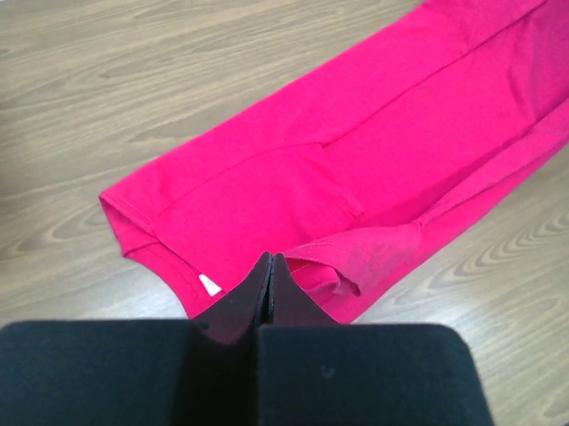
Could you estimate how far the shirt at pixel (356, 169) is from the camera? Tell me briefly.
It's about 16.2in away.

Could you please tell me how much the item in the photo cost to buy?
I'm sorry, but I can't tell its price from the photo.

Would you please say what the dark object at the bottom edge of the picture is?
It appears to be the dark gripper that the camera is mounted on.

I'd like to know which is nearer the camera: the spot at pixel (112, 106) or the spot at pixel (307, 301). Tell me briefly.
The spot at pixel (307, 301) is in front.

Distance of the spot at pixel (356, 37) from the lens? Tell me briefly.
About 18.3in.

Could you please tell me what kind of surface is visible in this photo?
It is a flat surface with a light brown wood-grain look.

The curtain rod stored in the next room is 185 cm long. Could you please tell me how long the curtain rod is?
185 cm

